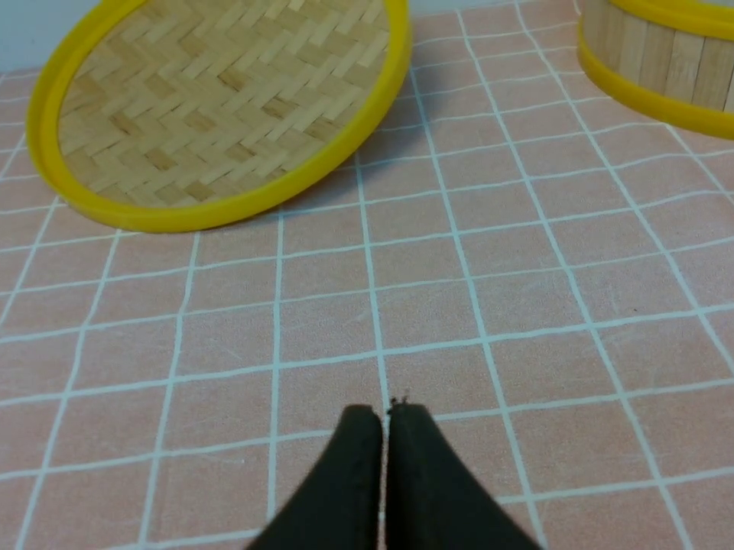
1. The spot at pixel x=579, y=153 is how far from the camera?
410mm
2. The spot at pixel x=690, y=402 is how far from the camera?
273mm
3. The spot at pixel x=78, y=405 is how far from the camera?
305mm
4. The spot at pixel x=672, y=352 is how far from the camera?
292mm
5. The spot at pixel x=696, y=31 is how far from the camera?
381mm
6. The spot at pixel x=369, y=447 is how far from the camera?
97mm
